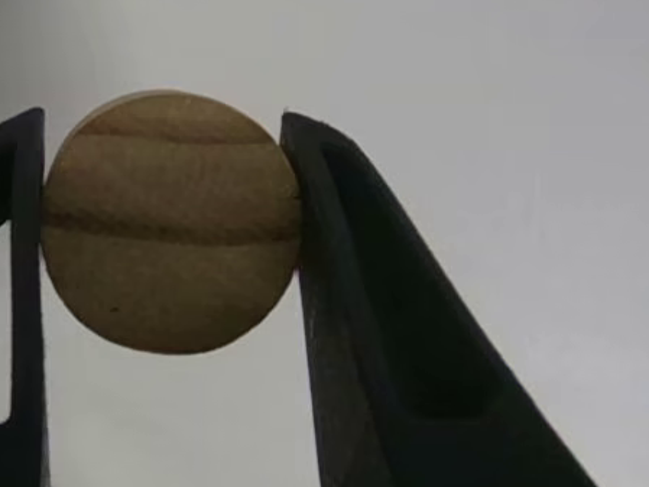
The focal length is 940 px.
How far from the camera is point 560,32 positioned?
0.222 meters

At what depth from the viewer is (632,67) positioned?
0.742ft

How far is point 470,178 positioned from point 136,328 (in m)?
0.125

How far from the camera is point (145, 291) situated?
0.366 feet

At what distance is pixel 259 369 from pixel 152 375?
2.4cm

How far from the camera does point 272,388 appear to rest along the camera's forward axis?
0.724 feet

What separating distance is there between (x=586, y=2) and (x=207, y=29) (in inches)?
3.27

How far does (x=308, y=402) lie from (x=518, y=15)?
0.322ft

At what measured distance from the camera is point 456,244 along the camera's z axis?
0.224 metres

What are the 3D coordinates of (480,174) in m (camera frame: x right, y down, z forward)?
(0.033, -0.016, 0.223)

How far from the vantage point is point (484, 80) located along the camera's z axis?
0.220m

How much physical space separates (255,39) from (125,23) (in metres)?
0.029

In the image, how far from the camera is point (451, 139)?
220 millimetres

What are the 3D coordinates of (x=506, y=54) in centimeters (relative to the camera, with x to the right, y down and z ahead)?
(3.9, -4.2, 22.0)

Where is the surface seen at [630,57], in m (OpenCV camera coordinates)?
(0.065, -0.042, 0.226)

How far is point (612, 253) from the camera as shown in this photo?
23.1 centimetres

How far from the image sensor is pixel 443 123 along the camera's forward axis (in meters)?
0.219
